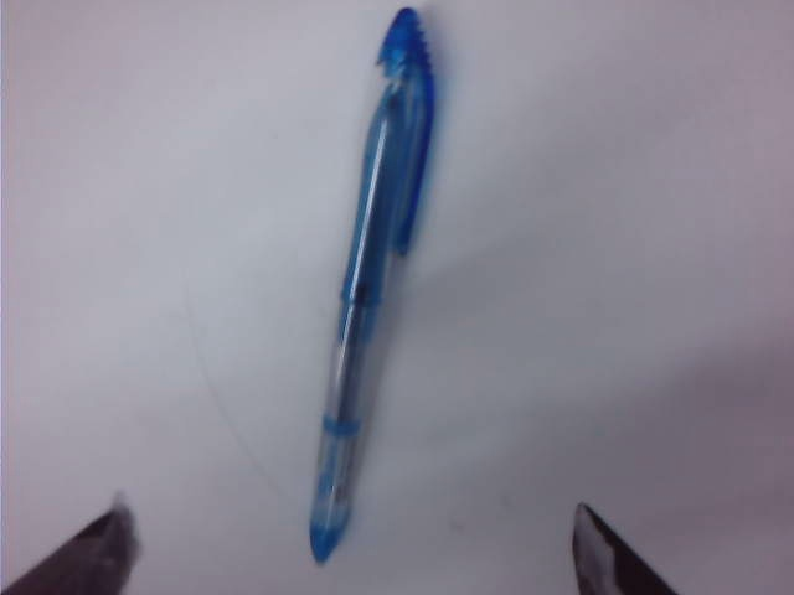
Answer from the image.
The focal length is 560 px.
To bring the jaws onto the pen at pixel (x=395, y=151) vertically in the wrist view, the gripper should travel 4 cm up.
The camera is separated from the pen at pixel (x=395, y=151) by 14 cm.
